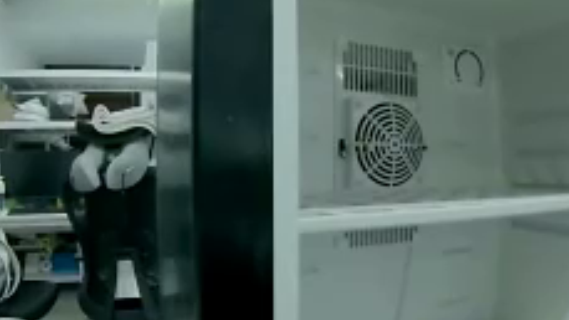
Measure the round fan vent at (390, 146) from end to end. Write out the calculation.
True size ≈ 8.1 cm
Opposite edges: (390, 102), (390, 187)
Size in pixels = 187 - 102 = 85 px
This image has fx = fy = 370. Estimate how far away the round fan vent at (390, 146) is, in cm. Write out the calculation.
Depth = focal length · true size / size in pixels = 370 · 8.1 / 85 = 35.3 cm
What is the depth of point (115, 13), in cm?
322.9
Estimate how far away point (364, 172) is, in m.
0.338
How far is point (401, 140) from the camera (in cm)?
34.5
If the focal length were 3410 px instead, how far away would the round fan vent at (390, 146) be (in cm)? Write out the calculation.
Depth = focal length · true size / size in pixels = 3410 · 8.1 / 85 = 325.0 cm
